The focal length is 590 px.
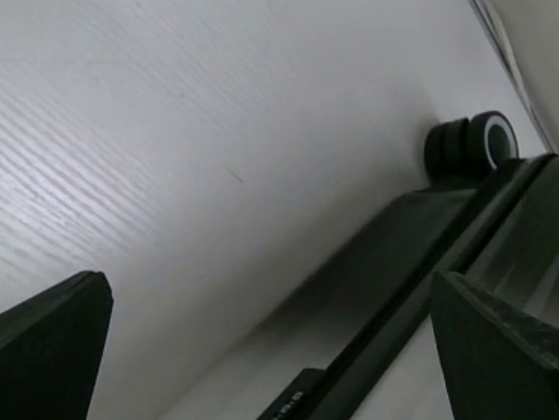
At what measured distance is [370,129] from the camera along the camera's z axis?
399 mm

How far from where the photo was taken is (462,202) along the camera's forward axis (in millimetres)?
353

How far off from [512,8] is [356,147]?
285 mm

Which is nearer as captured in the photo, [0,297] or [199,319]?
[0,297]

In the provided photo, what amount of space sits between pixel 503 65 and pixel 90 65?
448 millimetres

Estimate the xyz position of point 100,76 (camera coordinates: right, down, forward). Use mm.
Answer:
(-77, -58, 255)

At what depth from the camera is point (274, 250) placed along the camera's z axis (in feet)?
1.080

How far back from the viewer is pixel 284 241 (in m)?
0.336

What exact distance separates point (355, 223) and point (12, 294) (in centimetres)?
21.9

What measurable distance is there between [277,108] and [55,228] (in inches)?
5.77

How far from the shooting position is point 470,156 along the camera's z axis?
0.421 metres

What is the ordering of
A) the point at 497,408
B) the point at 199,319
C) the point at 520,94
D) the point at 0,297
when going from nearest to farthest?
the point at 497,408, the point at 0,297, the point at 199,319, the point at 520,94

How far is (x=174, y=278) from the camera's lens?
0.280 meters

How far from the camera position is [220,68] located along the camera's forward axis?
0.304 meters

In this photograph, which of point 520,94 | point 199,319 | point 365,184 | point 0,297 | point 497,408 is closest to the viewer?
point 497,408

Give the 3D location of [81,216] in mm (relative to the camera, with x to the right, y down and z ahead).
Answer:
(-83, 2, 248)

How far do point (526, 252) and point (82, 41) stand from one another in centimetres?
22.5

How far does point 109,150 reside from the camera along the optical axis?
25.8 cm

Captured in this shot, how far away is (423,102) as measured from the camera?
44.9 centimetres

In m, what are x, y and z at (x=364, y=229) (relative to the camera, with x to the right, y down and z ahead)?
(0.056, 0.012, 0.385)

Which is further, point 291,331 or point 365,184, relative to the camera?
point 365,184

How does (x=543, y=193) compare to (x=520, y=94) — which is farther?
(x=520, y=94)

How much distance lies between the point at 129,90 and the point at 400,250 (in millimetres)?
168
